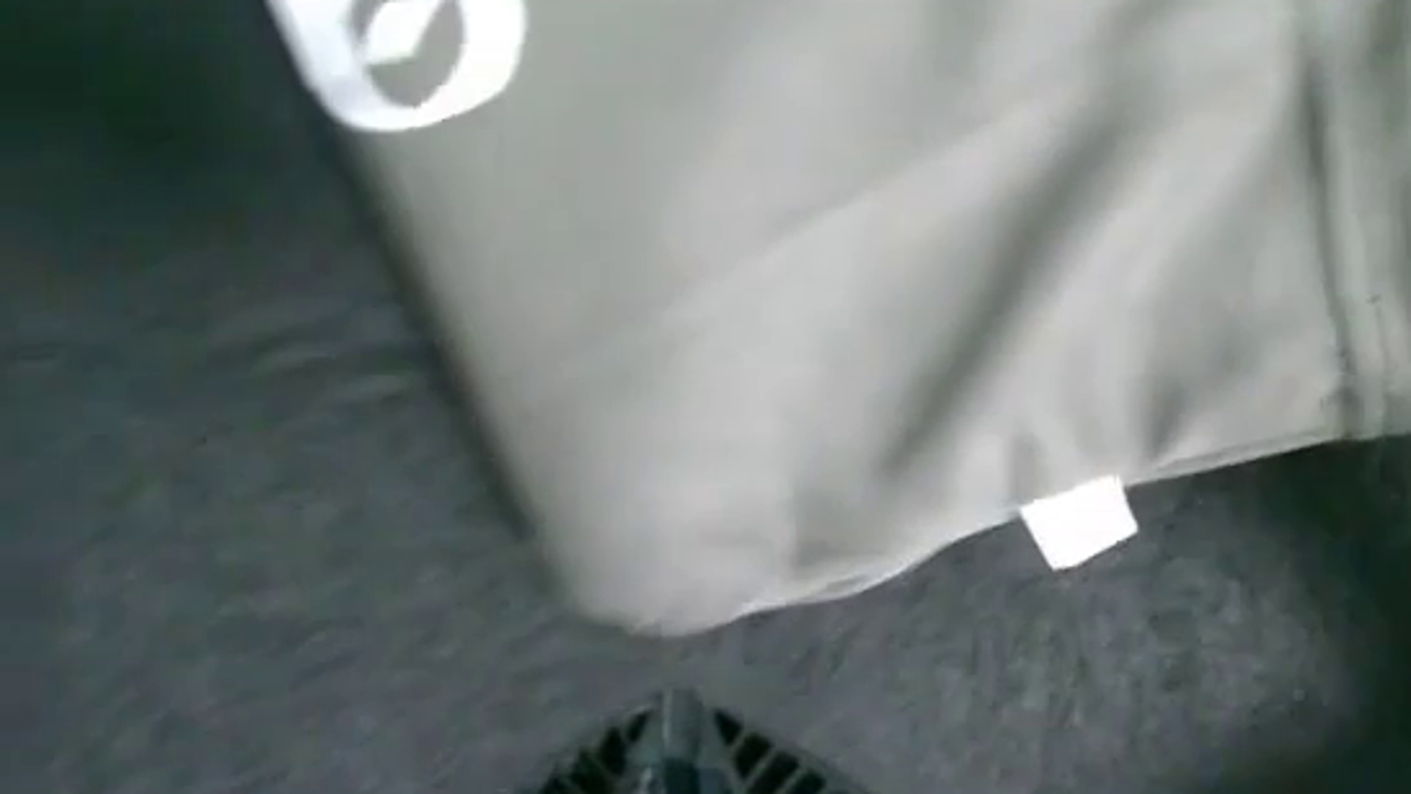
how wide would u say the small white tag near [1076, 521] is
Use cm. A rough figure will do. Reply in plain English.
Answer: The small white tag near [1076, 521] has a width of 2 cm.
